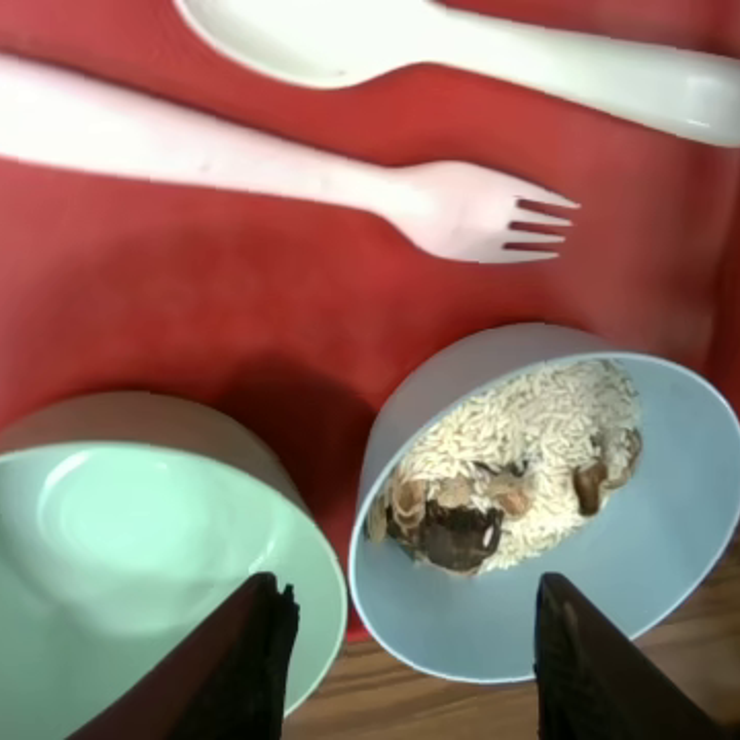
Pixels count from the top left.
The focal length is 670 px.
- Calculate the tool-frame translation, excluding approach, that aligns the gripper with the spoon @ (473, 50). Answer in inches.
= 0.6 to the right, then 2.8 up
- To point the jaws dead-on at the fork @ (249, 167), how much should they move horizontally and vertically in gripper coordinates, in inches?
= 1.6 to the left, then 1.8 up
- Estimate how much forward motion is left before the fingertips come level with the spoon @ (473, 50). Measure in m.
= 0.106
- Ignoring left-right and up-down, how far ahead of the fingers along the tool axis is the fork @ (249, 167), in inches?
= 3.9
